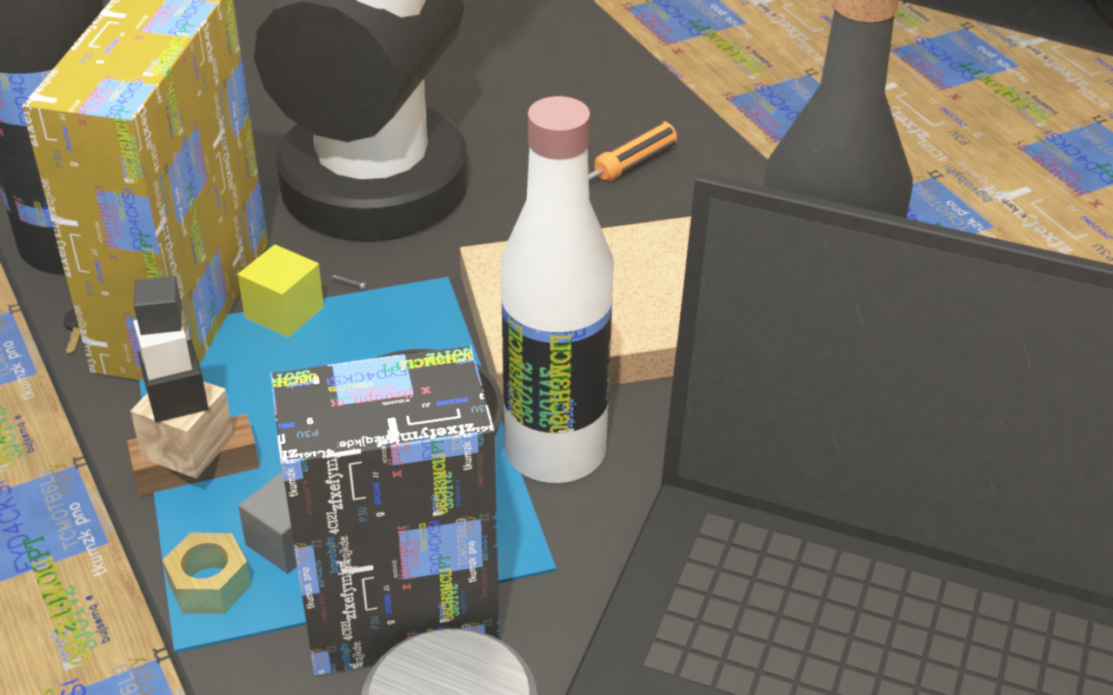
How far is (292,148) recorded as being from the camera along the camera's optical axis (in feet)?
3.580

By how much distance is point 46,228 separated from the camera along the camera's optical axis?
3.328 ft

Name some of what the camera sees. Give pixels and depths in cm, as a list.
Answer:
- block (157,305): 81.3 cm

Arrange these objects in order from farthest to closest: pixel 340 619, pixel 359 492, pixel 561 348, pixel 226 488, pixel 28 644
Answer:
pixel 28 644
pixel 226 488
pixel 561 348
pixel 340 619
pixel 359 492

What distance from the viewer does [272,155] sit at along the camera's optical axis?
1.146 m

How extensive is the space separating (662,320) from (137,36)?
1.155 ft

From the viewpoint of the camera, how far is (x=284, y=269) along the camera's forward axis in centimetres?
98.5

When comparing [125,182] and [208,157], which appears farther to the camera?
[208,157]

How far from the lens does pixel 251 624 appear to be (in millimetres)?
822

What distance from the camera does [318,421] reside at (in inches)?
28.05

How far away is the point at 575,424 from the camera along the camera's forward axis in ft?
2.856

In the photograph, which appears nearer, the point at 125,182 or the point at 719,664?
the point at 719,664

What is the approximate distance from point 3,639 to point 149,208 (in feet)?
2.922

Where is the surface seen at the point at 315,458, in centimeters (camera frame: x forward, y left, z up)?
(69.6, 10.7, -4.9)

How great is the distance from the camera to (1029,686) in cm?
78.3

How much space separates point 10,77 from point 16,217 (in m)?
0.116

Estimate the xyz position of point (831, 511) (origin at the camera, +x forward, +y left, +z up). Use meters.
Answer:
(0.853, -0.150, -0.089)

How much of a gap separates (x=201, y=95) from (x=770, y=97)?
5.138ft
